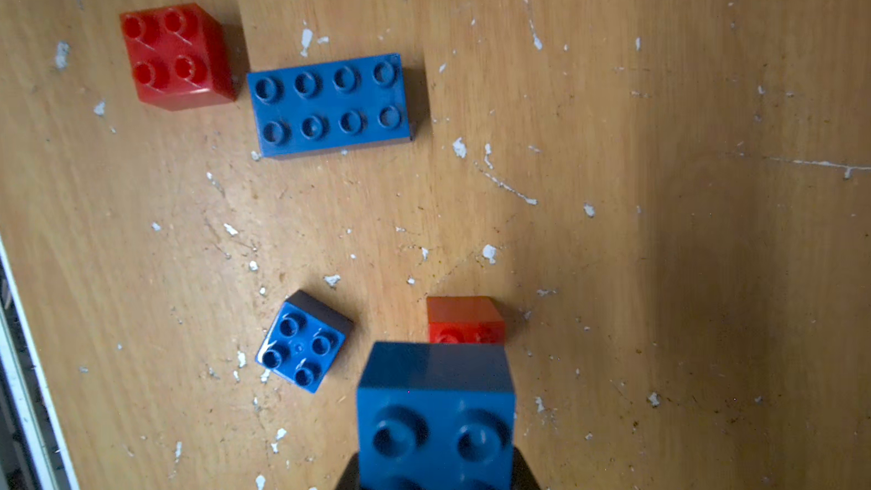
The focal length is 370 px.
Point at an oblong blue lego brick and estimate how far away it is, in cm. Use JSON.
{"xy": [435, 424], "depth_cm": 7.3}
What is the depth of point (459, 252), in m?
0.184
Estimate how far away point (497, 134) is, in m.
0.175
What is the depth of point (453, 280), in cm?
18.6
